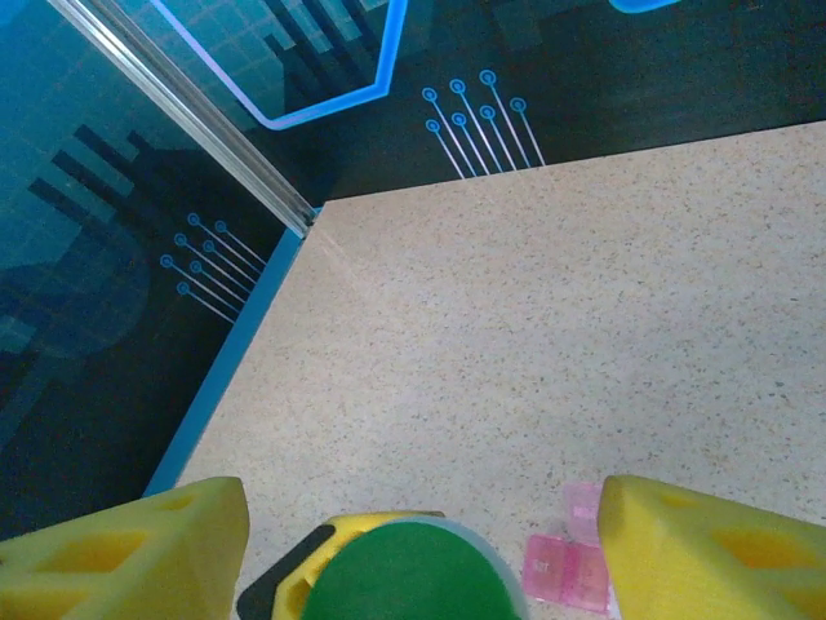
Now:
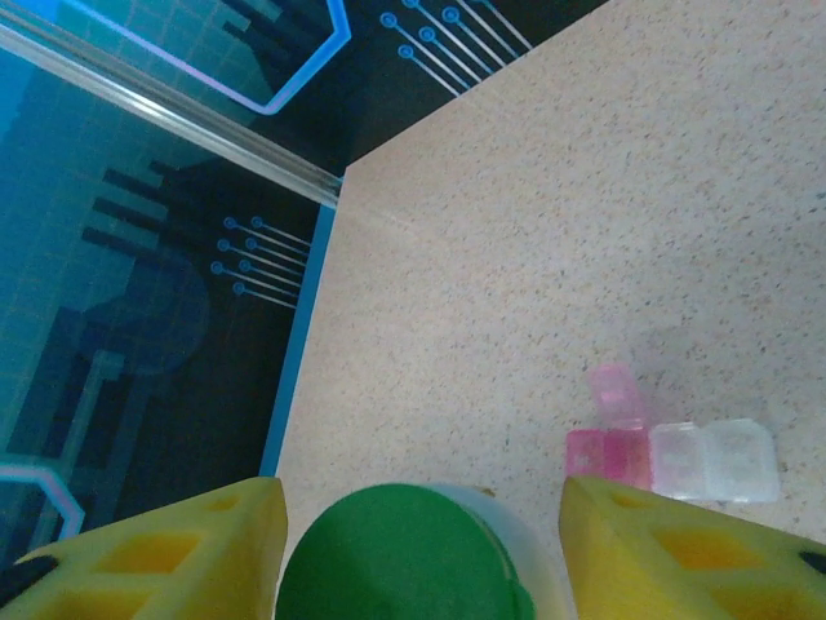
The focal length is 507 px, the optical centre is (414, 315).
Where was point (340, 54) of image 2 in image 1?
[369, 104]
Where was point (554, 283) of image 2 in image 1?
[531, 386]
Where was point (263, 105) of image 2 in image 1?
[269, 118]
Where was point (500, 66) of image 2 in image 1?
[511, 169]
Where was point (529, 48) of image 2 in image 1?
[543, 164]
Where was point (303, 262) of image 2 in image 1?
[254, 280]
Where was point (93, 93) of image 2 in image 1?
[91, 43]
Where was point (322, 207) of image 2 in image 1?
[287, 230]
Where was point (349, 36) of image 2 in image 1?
[385, 93]
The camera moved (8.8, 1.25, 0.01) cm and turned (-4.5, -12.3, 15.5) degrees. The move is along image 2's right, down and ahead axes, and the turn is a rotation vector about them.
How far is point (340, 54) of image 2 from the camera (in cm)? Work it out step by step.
Match in image 1: (369, 104)
Lens distortion: small
With the camera's turn undone = (369, 104) rotated by (4.5, 12.3, -15.5) degrees = (415, 64)
Shift in x = 415 - 340 = 75 px
Pixels from centre = 415 - 414 = 1 px
Depth = (focal length × move right - pixels from centre × move ahead) / shift = (507 × 8.8 - 1 × 0.01) / 75 = (4461.6 - 0.01) / 75 = 4461.59 / 75 = 59.5 cm
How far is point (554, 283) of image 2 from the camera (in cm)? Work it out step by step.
Match in image 1: (531, 386)
Lens distortion: small
With the camera's turn undone = (531, 386) rotated by (4.5, 12.3, -15.5) degrees = (662, 298)
Shift in x = 662 - 554 = 108 px
Pixels from centre = 662 - 414 = 248 px
Depth = (focal length × move right - pixels from centre × move ahead) / shift = (507 × 8.8 - 248 × 0.01) / 108 = (4461.6 - 2.48) / 108 = 4459.12 / 108 = 41.3 cm
